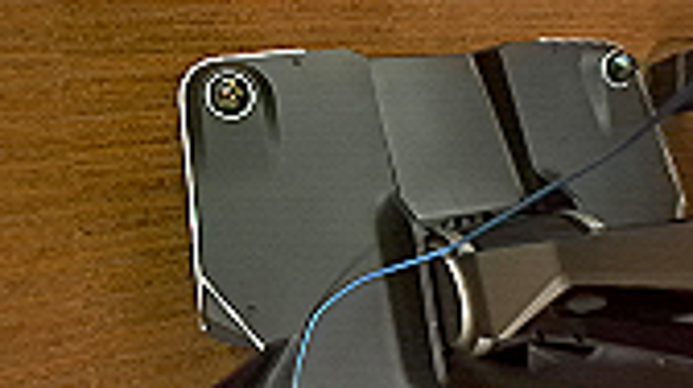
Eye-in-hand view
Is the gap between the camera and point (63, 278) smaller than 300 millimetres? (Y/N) N
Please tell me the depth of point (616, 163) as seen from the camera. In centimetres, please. 53.3 centimetres
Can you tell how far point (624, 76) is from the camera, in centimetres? 54.3 centimetres
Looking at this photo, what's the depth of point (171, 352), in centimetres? 65.1 centimetres
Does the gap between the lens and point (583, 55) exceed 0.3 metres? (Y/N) Y
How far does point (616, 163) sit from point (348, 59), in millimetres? 408 millimetres
